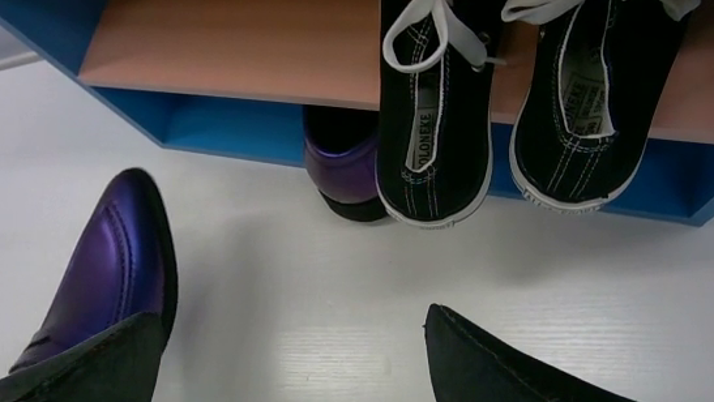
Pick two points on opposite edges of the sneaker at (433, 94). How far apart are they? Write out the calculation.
Physical size ~ 5.8 cm
Edges: (381, 93), (488, 96)
Size in pixels = sqrt((488 - 381)**2 + (96 - 93)**2) = 107 px
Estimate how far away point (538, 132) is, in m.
0.242
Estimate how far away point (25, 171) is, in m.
0.629
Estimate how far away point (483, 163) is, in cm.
27.5
